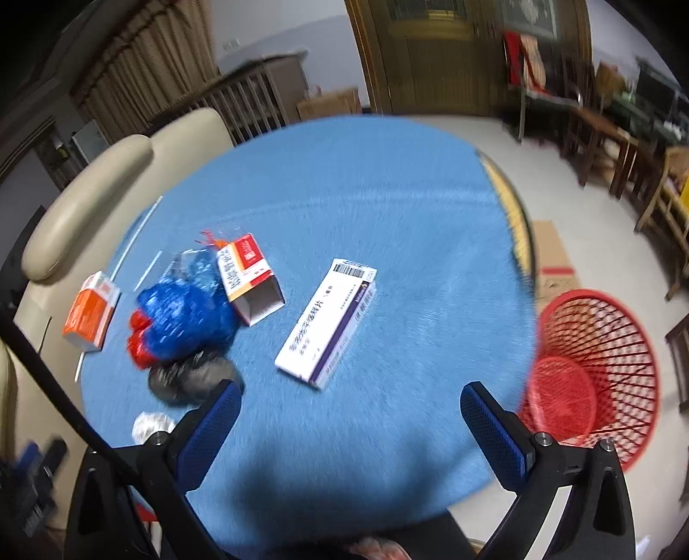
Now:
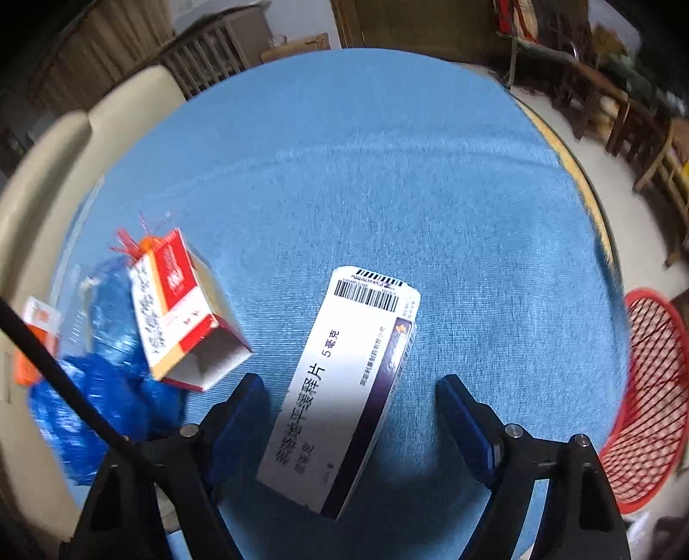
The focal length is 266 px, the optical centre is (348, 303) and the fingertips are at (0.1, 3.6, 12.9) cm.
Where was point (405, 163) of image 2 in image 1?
[386, 207]
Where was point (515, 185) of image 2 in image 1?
[456, 218]
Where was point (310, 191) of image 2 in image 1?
[327, 223]
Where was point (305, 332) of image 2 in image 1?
[315, 290]
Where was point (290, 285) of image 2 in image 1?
[311, 273]
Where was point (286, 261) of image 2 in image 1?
[310, 262]
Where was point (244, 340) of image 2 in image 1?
[281, 296]
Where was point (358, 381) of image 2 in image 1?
[339, 307]
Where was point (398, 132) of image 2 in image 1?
[386, 187]
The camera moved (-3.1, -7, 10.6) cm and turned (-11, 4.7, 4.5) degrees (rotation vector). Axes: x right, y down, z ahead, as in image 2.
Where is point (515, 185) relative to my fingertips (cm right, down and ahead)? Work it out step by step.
Match in image 1: (456, 218)
Lens distortion: too large to triangulate
Depth by eye ≈ 14.5 cm
Right of the camera ≈ 11.7 cm
Down from the camera ≈ -8.3 cm
Offset = (right, down, depth) − fingertips = (11.7, -8.3, 14.5) − (0.1, 3.6, 12.9) = (11.6, -11.9, 1.6) cm
Is that point where the fingertips would close? no
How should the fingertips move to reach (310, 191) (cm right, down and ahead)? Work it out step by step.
Match in image 1: (327, 223)
Lens distortion: too large to triangulate
Depth by eye ≈ 18.0 cm
Right of the camera ≈ -2.8 cm
Down from the camera ≈ -8.2 cm
Offset = (right, down, depth) − fingertips = (-2.8, -8.2, 18.0) − (0.1, 3.6, 12.9) = (-2.9, -11.8, 5.1) cm
Is that point where the fingertips would close? no
